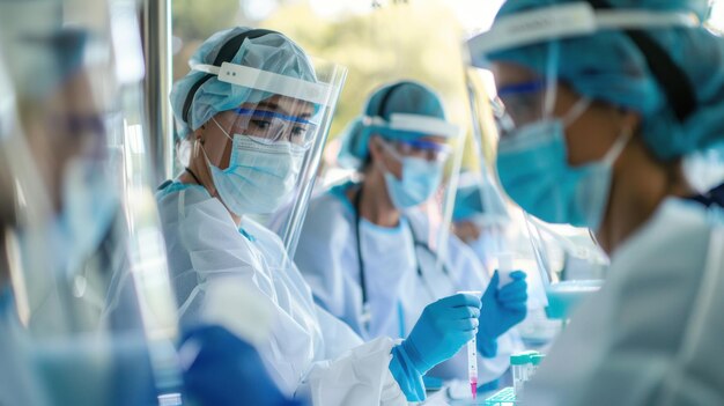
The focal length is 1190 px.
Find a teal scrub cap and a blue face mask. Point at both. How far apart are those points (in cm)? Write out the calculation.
Teal scrub cap: at (228, 95), depth: about 183.0 cm
Blue face mask: at (554, 175), depth: about 144.7 cm
Gap in the image plane: about 46.0 cm
Depth gap = 183.0 - 144.7 = 38.3 cm
Total distance = sqrt(gap in the image plane^2 + depth gap^2) = sqrt(46.0^2 + 38.3^2) = 59.9 cm
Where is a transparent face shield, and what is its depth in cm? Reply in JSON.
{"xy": [281, 137], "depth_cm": 186.0}
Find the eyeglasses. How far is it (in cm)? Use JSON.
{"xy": [270, 126], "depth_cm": 184.4}
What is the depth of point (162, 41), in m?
2.115
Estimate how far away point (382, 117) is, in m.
2.561
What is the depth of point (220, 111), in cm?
184.4
